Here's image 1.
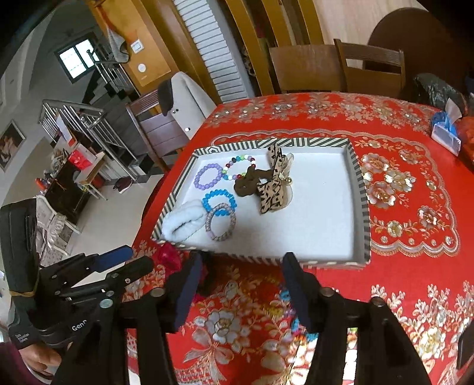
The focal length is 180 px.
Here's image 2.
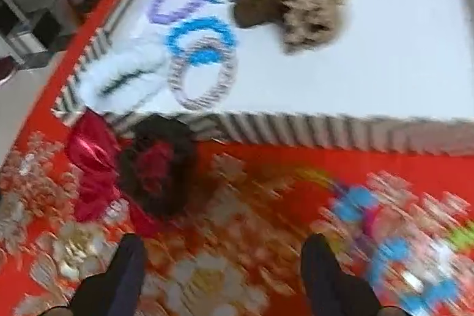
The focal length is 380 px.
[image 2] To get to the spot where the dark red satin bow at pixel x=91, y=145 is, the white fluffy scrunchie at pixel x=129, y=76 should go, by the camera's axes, 1.8 cm left, 5.5 cm down and 3.5 cm back.
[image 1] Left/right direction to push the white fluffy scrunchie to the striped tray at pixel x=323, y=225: right.
